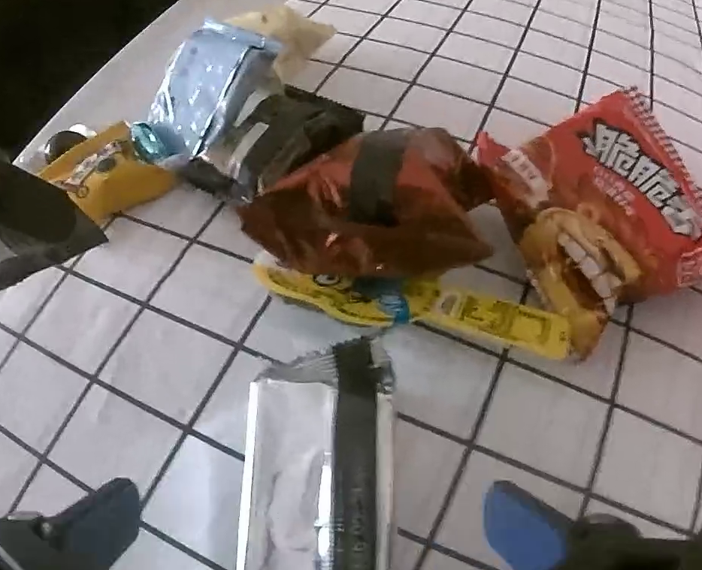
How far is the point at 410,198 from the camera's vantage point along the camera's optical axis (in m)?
0.173

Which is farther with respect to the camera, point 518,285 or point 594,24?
point 594,24

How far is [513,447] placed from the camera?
18.6 cm

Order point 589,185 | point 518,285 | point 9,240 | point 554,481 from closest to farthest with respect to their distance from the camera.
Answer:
1. point 9,240
2. point 554,481
3. point 589,185
4. point 518,285

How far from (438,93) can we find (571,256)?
0.503 feet

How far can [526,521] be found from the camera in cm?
9.7

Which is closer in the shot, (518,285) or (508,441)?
(508,441)

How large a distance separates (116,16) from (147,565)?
667 millimetres

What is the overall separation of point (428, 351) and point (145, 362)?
0.110 m

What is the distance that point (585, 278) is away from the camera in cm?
19.0

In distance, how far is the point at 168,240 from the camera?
243 millimetres

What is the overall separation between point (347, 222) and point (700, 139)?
25.8cm

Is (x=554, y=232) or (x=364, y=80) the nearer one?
(x=554, y=232)

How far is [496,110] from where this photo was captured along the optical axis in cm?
29.6

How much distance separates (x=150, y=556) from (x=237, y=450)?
4.8 cm

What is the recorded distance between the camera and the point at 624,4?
15.75 inches

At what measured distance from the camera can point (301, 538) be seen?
5.99 inches

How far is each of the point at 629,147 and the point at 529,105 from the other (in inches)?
3.97

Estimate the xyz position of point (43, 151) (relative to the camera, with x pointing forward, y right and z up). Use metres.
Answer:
(0.286, -0.177, 0.083)

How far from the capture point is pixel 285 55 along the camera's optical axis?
295 millimetres

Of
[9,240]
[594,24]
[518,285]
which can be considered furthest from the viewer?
[594,24]

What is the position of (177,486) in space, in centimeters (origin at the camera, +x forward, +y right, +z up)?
(17.8, -6.0, -6.9)

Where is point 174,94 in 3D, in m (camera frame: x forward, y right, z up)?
(0.270, -0.089, 0.101)
